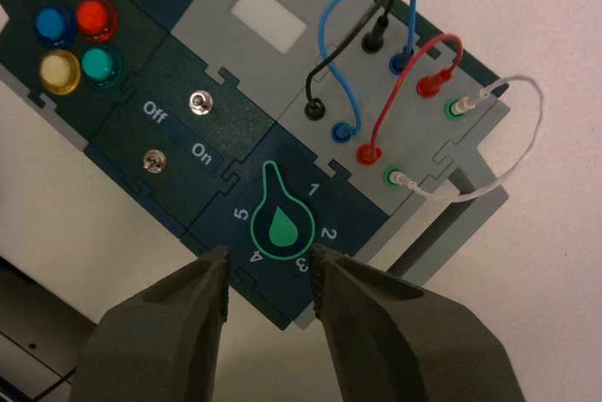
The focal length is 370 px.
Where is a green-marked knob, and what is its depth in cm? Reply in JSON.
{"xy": [283, 225], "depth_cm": 23.4}
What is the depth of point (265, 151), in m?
0.254
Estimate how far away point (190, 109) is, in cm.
26.0
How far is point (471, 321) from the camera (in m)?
0.075
